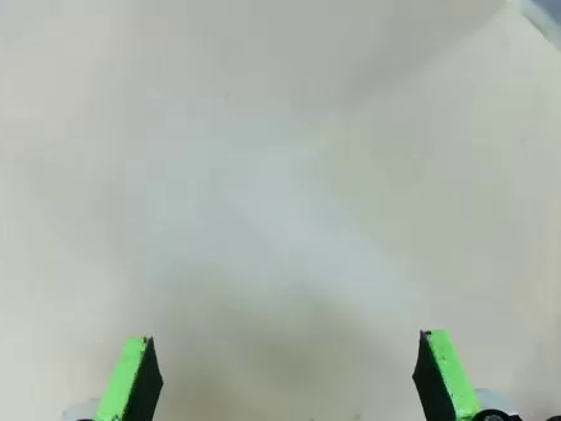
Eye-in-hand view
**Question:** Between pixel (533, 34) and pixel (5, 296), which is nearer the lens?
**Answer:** Pixel (5, 296)

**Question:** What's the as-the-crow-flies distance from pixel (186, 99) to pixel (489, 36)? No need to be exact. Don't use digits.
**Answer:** Twenty-two centimetres

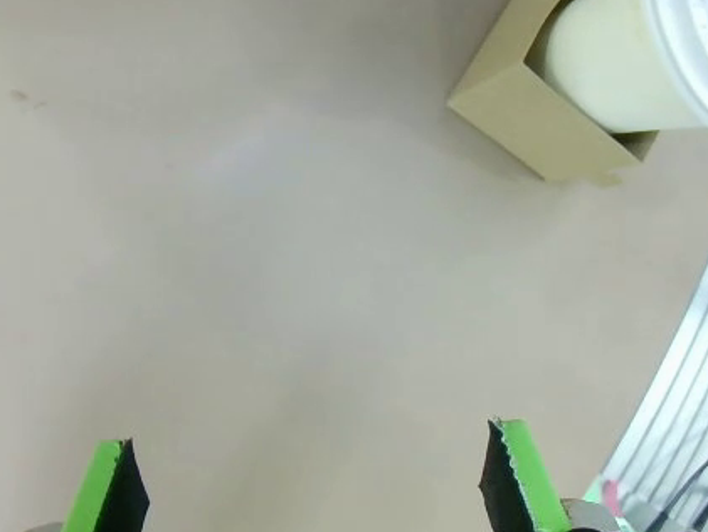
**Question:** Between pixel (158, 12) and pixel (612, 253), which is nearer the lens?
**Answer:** Pixel (158, 12)

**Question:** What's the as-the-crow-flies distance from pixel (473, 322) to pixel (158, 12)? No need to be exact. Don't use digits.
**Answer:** Twenty-five centimetres

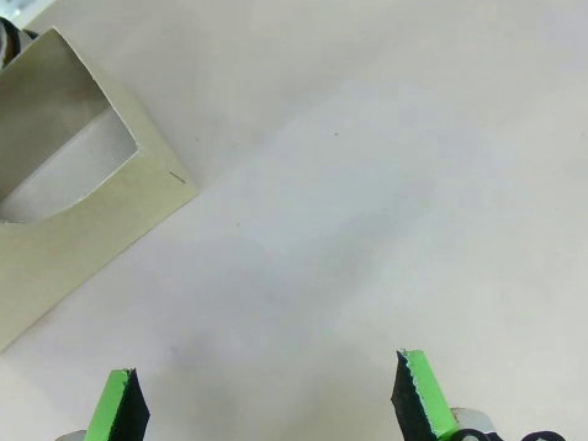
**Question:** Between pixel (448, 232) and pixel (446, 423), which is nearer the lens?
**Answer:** Pixel (446, 423)

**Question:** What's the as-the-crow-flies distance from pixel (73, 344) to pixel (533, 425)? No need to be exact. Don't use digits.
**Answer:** Twenty-eight centimetres

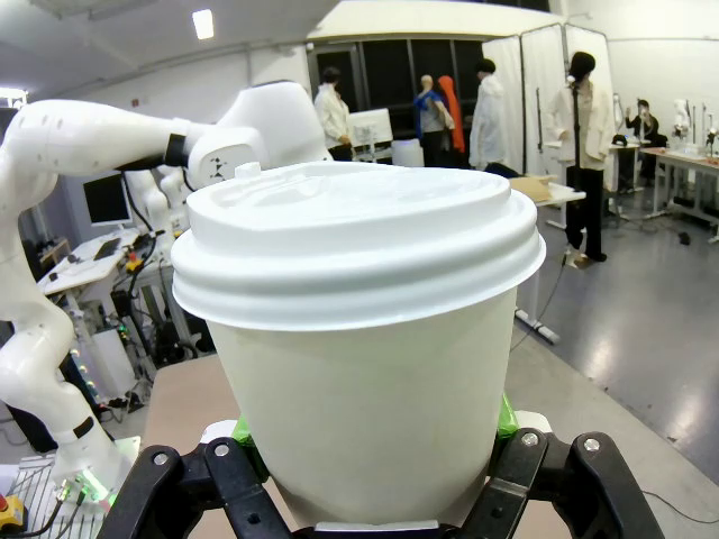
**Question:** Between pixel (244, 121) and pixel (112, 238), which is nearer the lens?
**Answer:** Pixel (244, 121)

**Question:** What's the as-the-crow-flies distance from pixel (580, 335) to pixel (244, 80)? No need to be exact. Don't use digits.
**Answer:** Five hundred sixty centimetres

